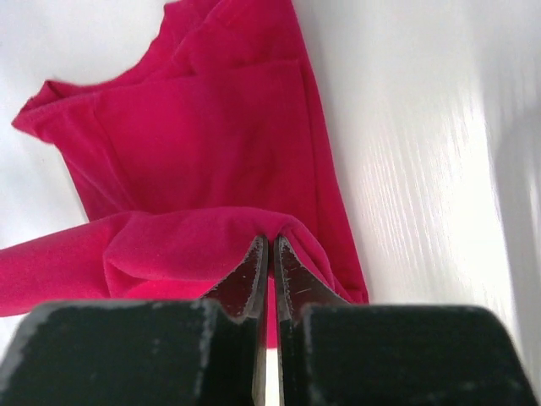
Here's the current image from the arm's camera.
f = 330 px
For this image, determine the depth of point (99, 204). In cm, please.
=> Approximately 32.2 cm.
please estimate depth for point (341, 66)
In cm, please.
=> 21.2 cm.
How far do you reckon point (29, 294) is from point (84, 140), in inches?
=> Approximately 6.1 in.
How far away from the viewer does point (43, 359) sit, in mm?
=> Close to 31 mm.
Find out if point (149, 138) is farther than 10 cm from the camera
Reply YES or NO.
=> YES
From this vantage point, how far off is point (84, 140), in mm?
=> Estimated at 302 mm.
